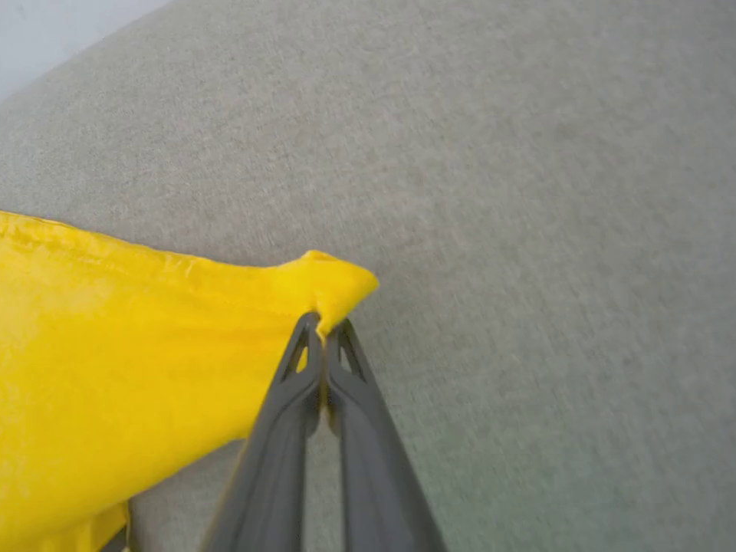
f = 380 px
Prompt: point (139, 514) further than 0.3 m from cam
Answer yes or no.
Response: No

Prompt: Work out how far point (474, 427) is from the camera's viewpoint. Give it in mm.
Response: About 131 mm

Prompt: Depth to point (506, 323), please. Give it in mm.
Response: About 139 mm

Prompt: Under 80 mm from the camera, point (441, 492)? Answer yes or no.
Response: No

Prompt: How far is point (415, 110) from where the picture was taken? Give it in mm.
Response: About 173 mm

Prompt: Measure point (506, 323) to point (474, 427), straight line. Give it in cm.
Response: About 3.7 cm

